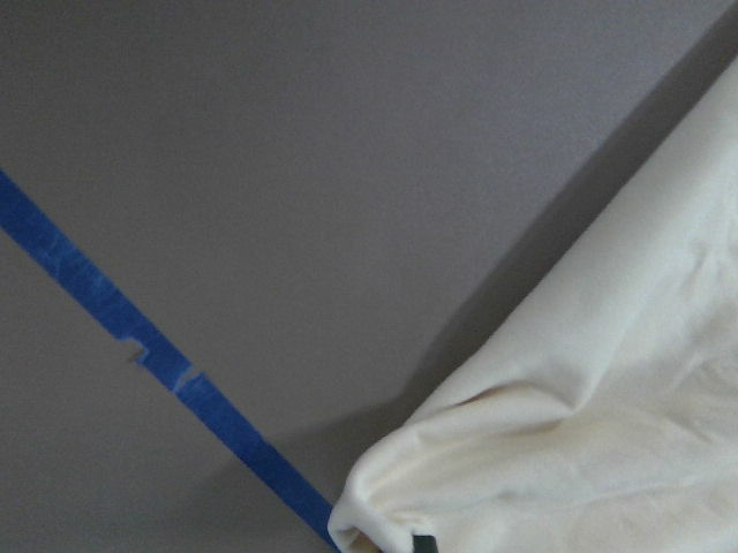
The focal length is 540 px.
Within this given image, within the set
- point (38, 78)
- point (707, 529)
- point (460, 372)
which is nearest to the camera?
point (38, 78)

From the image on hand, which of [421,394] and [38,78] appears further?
[421,394]

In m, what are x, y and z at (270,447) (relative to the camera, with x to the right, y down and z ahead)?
(-0.031, 0.053, 0.170)

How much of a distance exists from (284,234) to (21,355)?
0.254 ft

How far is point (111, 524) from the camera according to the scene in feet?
0.535

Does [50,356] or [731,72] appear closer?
[50,356]

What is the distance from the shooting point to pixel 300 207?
153 millimetres

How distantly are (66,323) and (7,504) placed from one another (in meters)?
0.058

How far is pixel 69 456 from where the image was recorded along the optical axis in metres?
0.154

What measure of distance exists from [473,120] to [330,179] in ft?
0.152

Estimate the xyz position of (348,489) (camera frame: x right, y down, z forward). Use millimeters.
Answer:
(-6, 61, 157)

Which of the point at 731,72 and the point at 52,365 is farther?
the point at 731,72

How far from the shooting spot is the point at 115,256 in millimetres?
143

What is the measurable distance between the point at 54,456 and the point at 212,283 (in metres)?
0.067

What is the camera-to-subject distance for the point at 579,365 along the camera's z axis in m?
0.180

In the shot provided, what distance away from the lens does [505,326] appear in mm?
178

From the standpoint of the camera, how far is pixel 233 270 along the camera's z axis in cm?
15.3

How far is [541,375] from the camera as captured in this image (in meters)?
0.179

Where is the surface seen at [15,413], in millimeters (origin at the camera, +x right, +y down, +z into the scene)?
(-98, 37, 147)

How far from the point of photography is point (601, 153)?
0.568ft

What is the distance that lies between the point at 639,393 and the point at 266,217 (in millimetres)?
145

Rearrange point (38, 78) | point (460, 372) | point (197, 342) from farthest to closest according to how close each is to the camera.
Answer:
point (460, 372) → point (197, 342) → point (38, 78)

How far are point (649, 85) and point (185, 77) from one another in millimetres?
141
